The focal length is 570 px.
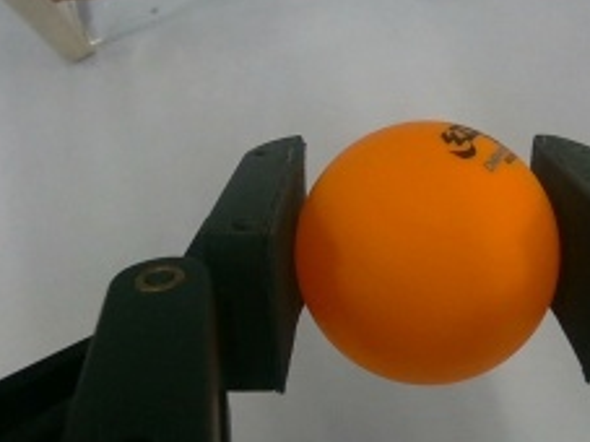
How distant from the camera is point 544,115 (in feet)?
0.561

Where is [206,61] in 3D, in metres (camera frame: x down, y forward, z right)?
(-0.055, 0.199, -0.030)

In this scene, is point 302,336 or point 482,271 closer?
point 482,271

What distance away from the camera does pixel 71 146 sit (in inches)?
8.07

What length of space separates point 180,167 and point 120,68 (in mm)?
43

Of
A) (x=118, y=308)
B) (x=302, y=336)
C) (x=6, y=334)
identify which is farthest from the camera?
(x=6, y=334)

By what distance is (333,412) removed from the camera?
173 millimetres

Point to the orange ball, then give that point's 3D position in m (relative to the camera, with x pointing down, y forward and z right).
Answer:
(427, 248), at (0.004, 0.080, 0.019)

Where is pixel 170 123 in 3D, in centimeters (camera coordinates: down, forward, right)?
(-3.3, 19.8, -4.1)

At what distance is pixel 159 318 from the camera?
69 mm

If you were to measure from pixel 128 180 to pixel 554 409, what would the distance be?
0.502 feet

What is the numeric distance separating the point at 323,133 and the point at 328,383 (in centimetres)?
7.9

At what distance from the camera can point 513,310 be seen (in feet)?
0.260

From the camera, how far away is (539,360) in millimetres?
161

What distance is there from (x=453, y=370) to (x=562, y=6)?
0.479 ft

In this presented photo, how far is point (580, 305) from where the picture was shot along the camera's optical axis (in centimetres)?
8.1

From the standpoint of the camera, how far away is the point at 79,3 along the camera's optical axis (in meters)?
0.209

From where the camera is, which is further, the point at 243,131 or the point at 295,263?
the point at 243,131
